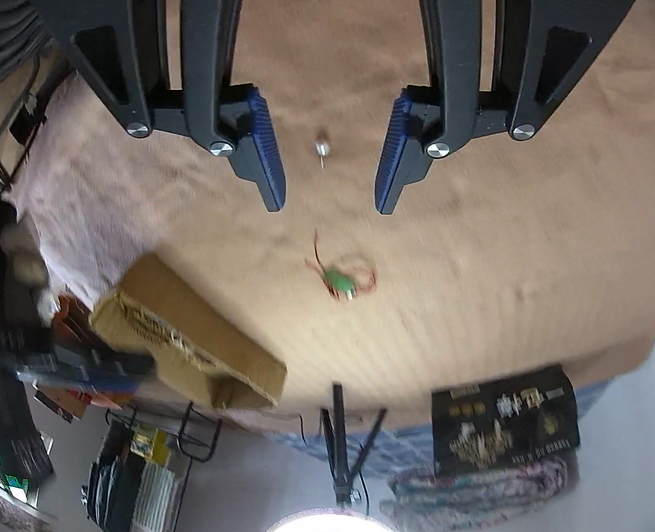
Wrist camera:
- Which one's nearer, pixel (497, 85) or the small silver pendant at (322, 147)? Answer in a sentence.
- When pixel (497, 85) and the small silver pendant at (322, 147) are compared by distance to the camera, the closer is pixel (497, 85).
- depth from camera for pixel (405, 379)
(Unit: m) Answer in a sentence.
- Looking through the camera, pixel (405, 379) is about 0.392 metres away.
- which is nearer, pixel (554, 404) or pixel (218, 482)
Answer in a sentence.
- In the comparison between pixel (554, 404) and pixel (218, 482), the closer to the camera is pixel (554, 404).
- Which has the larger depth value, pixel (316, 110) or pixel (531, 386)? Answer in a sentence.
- Looking at pixel (316, 110) and pixel (531, 386), the one further back is pixel (531, 386).
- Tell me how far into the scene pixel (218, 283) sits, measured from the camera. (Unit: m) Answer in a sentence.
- Looking through the camera, pixel (218, 283) is about 0.299 metres away.
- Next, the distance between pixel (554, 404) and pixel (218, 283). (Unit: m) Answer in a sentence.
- The straight-line distance between pixel (554, 404) and pixel (218, 283) is 0.489 metres.
